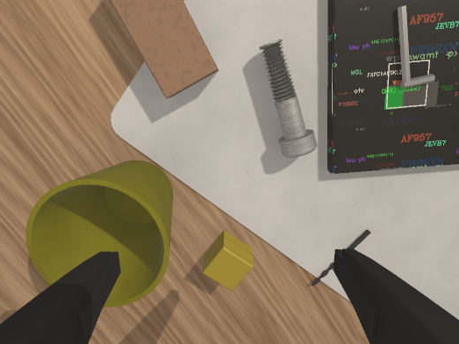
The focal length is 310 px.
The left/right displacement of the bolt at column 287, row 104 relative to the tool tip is 41 mm to the right.
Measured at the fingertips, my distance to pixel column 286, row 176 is 134 mm.
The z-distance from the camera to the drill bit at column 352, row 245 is 251 mm.
